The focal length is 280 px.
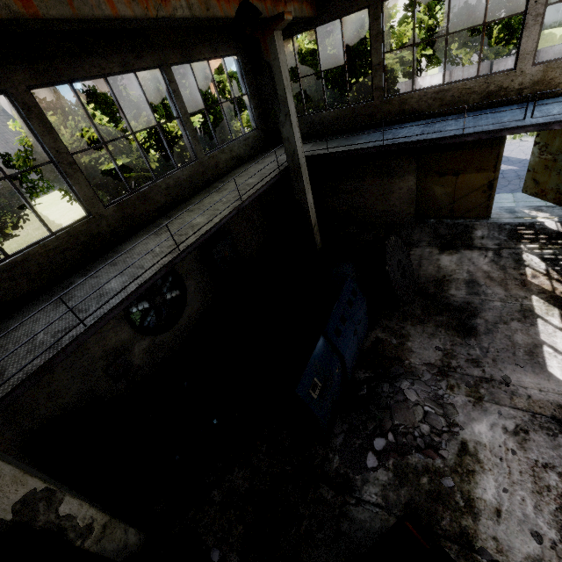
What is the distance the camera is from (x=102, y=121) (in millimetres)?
11984

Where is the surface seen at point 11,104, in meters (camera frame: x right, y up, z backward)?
(-5.26, 3.46, -5.49)

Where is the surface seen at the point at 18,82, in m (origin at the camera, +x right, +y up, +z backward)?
(-5.14, 3.87, -5.49)

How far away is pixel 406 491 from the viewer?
517cm

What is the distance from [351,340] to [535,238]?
8.10 metres

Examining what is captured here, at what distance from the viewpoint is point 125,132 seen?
47.0 feet

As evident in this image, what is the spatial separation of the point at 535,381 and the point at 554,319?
2.15 m

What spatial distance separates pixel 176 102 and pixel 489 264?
11.2 metres

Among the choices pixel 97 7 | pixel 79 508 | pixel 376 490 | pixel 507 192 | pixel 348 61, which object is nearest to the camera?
pixel 97 7

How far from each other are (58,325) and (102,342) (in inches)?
104

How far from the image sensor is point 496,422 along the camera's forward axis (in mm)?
5672

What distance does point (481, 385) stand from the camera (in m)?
6.30

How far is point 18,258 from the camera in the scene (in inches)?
225

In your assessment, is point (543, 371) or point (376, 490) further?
point (543, 371)

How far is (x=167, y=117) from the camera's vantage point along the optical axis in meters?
13.9

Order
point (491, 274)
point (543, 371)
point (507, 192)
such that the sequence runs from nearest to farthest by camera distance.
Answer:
point (543, 371) < point (491, 274) < point (507, 192)

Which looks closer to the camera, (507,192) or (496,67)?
(507,192)

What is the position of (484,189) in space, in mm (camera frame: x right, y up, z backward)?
(7805, 3523, -10789)

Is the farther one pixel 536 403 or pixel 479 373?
pixel 479 373

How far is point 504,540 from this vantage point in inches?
173

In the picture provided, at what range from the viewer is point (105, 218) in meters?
7.12

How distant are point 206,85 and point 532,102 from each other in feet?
66.3

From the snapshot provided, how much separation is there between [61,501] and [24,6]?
21.3 ft
